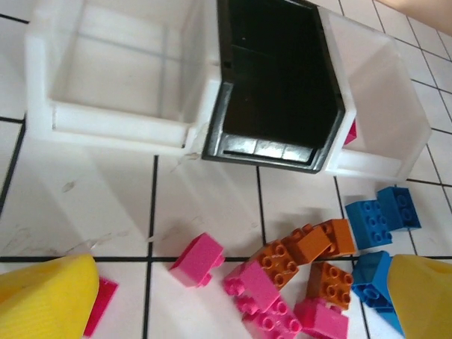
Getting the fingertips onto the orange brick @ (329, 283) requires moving 7.7 cm right, 13.4 cm down and 11.2 cm forward.
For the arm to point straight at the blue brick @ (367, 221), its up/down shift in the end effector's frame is 11.5 cm down.
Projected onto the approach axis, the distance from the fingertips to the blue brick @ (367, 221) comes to 17.2 cm.
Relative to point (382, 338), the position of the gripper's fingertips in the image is higher.
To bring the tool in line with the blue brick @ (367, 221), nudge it right.
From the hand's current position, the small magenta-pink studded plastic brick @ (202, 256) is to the left.
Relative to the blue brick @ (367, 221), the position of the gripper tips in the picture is lower.
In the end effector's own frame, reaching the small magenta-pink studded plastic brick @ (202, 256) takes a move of 2.7 cm left, 7.9 cm down and 8.6 cm forward.
